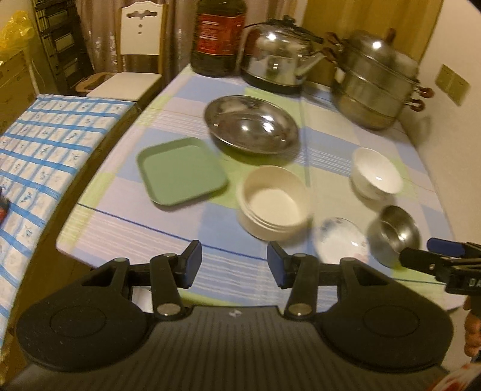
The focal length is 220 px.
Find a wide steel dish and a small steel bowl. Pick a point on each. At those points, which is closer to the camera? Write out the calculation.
Wide steel dish: pixel (251, 124), depth ~ 50.4 cm
Small steel bowl: pixel (396, 235), depth ~ 36.5 cm
Compare the depths: 36.5 < 50.4
Answer: small steel bowl
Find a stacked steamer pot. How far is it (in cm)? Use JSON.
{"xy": [377, 81], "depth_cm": 48.7}
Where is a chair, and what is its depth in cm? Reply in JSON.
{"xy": [141, 41], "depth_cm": 118.3}
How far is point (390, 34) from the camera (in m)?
0.405
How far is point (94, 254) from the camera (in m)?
0.274
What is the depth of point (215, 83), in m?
0.627
